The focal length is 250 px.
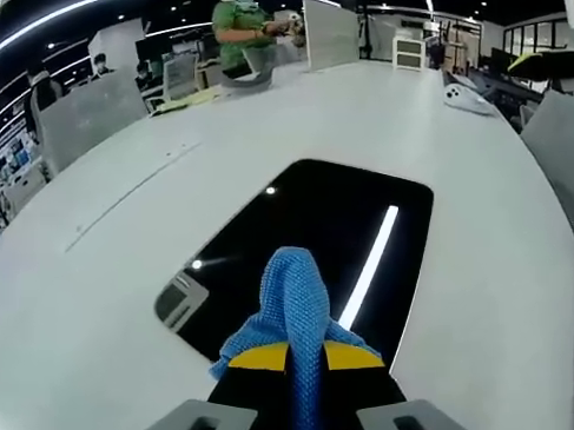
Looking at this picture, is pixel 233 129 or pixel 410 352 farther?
pixel 233 129

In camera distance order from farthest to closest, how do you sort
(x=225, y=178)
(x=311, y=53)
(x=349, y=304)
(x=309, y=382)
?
(x=311, y=53)
(x=225, y=178)
(x=349, y=304)
(x=309, y=382)

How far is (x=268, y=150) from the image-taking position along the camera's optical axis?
335 mm

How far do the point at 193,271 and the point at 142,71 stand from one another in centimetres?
473.4

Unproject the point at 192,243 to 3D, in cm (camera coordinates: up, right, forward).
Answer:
(-2.4, -8.4, 20.9)

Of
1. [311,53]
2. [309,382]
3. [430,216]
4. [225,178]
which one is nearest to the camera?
[309,382]

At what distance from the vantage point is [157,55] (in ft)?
9.457

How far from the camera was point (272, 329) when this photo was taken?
0.113 m

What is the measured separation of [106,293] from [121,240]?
0.230 ft

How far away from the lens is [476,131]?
356 millimetres

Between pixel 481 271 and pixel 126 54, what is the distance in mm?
5402

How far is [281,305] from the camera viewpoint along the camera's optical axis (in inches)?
4.77

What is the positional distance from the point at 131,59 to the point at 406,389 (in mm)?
5324

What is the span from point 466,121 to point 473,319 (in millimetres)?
461

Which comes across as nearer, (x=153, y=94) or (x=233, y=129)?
(x=233, y=129)

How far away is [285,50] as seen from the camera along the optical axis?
1.492m

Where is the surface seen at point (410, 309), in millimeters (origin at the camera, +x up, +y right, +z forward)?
(-56, 75, 129)

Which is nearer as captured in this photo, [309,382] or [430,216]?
[309,382]

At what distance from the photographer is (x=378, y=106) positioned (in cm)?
46.4

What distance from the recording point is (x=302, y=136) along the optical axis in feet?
1.185

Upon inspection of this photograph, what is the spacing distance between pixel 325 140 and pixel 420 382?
1.017 ft

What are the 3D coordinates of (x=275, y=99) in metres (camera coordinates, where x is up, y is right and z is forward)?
(0.292, -0.032, 0.582)

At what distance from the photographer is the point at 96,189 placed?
1.182 ft
